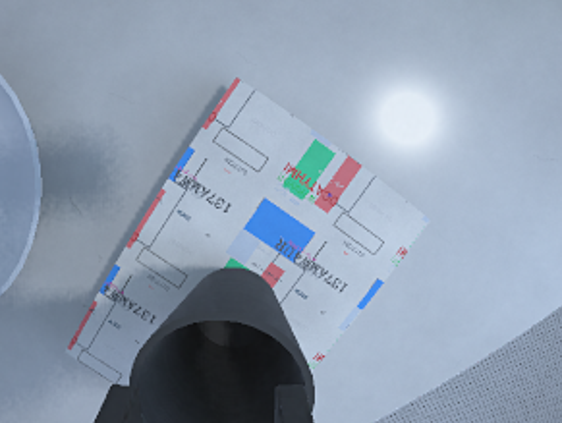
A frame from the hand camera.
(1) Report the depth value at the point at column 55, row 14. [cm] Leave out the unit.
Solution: 23.1
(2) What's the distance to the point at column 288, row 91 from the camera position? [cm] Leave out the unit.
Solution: 24.5
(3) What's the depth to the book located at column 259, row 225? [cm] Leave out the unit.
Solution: 23.1
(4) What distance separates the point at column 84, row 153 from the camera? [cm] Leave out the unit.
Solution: 24.4
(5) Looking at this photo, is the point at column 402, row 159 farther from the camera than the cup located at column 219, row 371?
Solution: Yes.
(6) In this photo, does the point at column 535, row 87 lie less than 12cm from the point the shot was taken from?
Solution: No.
